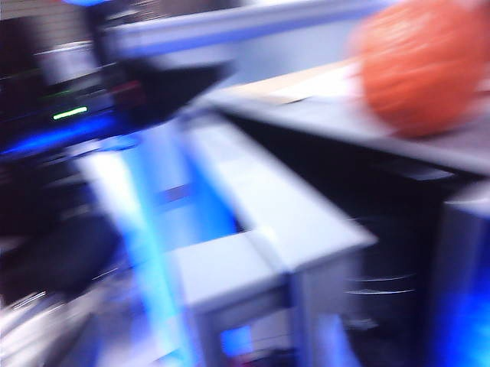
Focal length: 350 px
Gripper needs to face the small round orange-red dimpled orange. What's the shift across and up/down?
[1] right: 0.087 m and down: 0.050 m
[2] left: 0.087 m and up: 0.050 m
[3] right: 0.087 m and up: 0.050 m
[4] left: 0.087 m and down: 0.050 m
3
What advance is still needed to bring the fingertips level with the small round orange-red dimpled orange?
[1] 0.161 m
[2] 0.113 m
2
